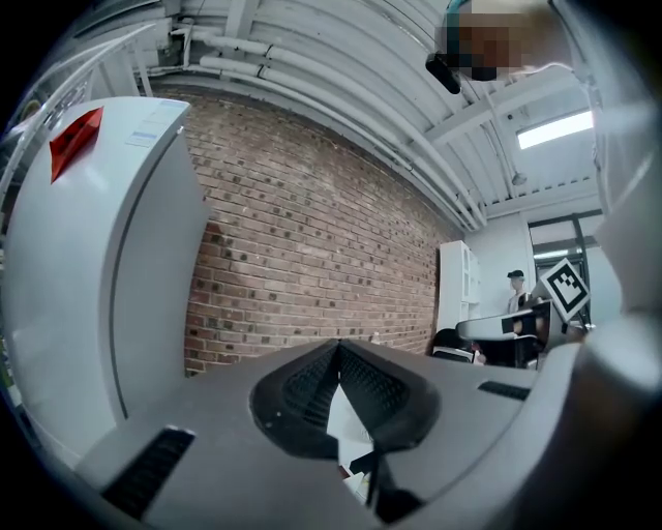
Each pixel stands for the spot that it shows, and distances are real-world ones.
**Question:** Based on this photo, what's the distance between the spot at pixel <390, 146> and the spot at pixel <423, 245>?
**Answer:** About 42.1 in

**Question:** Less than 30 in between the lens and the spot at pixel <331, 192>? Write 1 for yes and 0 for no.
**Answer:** 0

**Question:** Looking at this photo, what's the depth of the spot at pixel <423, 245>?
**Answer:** About 61.7 in

